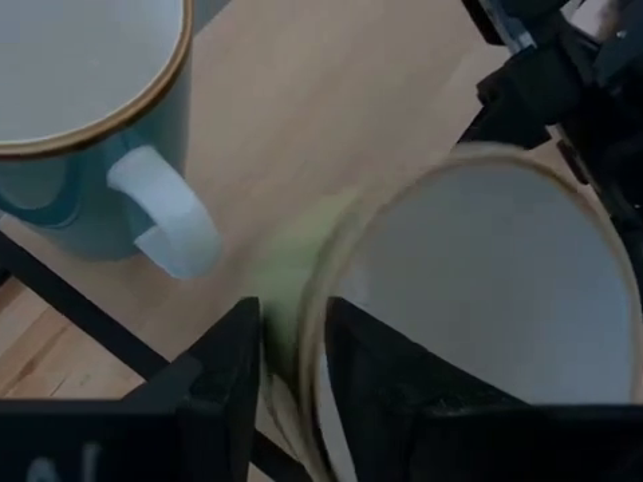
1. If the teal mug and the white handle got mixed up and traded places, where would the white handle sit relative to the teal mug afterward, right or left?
Left.
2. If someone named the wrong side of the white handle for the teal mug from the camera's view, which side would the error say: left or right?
Right.
